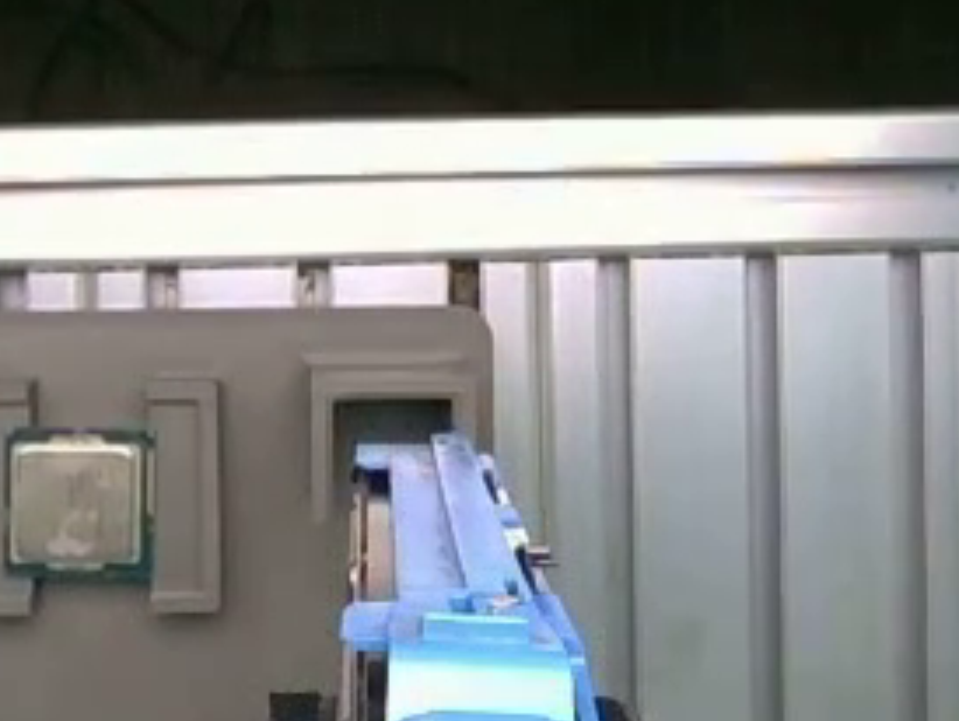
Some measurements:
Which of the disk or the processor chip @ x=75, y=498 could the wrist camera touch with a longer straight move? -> the processor chip
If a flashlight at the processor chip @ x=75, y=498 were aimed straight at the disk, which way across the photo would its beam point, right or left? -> right
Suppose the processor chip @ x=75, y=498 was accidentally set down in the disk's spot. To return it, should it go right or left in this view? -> left
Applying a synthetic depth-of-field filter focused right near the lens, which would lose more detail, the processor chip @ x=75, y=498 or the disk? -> the processor chip
